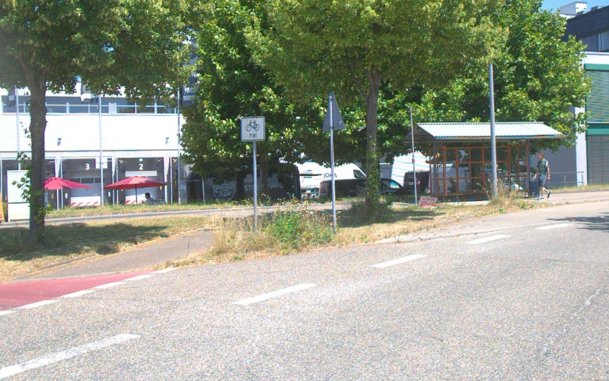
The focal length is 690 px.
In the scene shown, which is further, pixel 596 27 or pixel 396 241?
pixel 596 27

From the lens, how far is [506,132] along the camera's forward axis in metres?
24.7

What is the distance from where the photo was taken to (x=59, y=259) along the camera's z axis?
13.5 metres

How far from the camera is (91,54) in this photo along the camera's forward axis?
1259 cm

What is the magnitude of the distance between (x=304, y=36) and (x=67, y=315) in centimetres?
913

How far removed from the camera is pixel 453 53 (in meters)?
16.9

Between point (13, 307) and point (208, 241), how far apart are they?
6594 mm

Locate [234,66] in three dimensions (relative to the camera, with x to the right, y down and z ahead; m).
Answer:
(-2.54, -4.28, 25.01)

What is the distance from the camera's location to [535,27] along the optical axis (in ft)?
93.8

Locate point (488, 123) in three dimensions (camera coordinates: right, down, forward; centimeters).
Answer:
(699, -241, 2574)

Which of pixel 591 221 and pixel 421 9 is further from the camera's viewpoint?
pixel 591 221

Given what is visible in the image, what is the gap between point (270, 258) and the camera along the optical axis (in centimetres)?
1180

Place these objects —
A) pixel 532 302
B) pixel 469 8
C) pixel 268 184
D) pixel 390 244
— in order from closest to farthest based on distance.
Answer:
pixel 532 302 → pixel 390 244 → pixel 469 8 → pixel 268 184

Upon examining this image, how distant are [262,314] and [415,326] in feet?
5.43

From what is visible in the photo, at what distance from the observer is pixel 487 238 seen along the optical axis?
13086mm

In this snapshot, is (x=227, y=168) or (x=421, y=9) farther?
(x=227, y=168)

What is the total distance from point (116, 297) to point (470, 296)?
445 centimetres

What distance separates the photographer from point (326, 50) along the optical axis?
16645 millimetres

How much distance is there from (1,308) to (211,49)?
57.6 feet

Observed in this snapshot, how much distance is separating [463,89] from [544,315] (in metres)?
21.5

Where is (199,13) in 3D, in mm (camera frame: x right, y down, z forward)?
(-2263, -3635, 14847)

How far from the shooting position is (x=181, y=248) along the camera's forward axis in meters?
14.4

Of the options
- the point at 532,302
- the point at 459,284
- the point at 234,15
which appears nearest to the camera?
the point at 532,302
